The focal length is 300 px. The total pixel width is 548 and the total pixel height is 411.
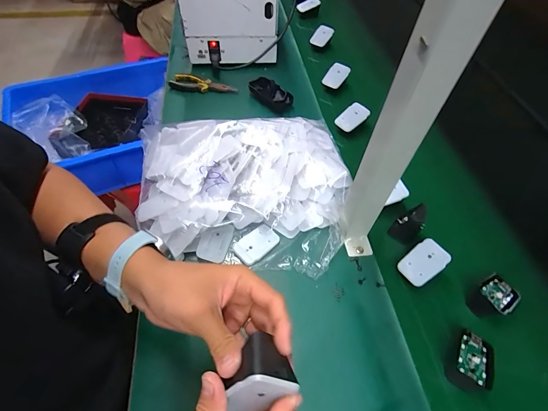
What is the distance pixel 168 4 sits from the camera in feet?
3.95

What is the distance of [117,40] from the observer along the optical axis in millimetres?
2389

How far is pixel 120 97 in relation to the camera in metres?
0.93

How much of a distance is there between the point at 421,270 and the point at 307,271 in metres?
0.17

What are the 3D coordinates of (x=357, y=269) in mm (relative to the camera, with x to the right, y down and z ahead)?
(125, 96, 457)

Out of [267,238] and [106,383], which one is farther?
[267,238]

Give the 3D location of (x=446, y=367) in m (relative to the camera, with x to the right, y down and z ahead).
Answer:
(0.224, 0.210, 0.393)

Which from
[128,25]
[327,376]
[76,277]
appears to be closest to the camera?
[76,277]

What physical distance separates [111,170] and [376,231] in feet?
2.24

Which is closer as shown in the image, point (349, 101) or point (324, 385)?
point (324, 385)

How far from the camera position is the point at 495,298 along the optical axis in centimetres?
42.1

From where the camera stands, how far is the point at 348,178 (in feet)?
1.64

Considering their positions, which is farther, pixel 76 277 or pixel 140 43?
pixel 140 43

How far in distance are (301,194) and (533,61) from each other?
1270 millimetres

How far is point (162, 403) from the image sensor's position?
362mm

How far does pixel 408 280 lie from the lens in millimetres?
440

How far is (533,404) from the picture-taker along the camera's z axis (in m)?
0.36

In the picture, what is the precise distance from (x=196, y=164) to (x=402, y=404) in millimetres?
425

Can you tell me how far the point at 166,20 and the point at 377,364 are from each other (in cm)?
142.1

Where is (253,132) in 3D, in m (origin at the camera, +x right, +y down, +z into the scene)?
(-0.035, -0.123, 0.512)

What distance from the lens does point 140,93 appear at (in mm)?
997

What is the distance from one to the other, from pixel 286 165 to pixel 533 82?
4.169 ft

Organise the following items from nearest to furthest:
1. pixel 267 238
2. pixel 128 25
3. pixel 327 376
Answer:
pixel 327 376 → pixel 267 238 → pixel 128 25
